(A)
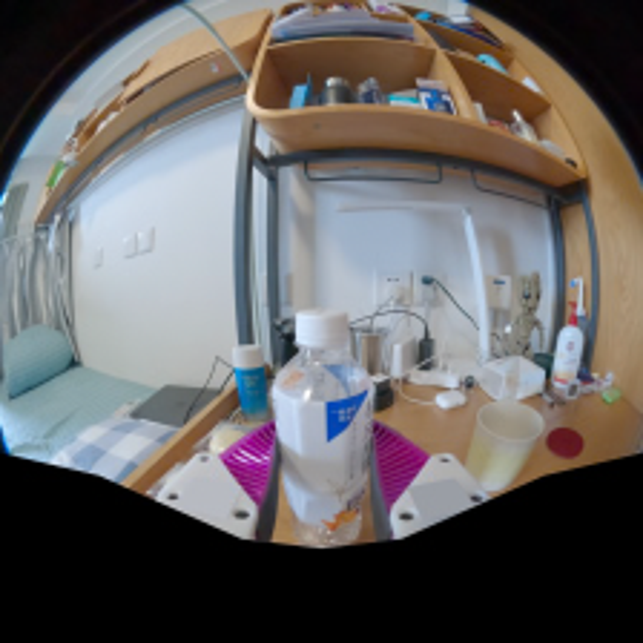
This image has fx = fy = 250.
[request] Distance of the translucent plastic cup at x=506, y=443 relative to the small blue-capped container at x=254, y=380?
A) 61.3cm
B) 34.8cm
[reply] B
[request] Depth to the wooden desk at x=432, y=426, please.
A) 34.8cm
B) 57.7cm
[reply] A
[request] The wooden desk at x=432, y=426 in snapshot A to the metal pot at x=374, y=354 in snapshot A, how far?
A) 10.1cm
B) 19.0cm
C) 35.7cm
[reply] B
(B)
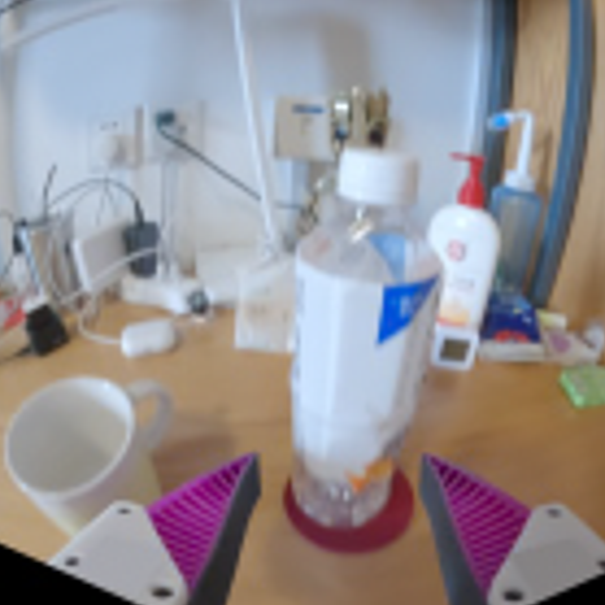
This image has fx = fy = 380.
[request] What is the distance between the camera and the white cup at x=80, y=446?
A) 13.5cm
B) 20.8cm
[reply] B
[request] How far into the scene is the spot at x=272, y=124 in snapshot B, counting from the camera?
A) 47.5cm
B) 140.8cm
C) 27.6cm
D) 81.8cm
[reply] A
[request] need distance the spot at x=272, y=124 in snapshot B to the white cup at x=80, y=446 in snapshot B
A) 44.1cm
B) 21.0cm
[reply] A
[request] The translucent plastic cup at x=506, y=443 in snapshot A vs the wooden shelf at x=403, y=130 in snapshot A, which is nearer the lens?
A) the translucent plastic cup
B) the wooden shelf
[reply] A
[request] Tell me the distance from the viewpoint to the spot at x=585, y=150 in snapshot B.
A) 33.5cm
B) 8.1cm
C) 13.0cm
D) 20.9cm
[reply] A
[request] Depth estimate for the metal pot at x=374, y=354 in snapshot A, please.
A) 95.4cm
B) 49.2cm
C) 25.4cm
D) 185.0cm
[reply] B
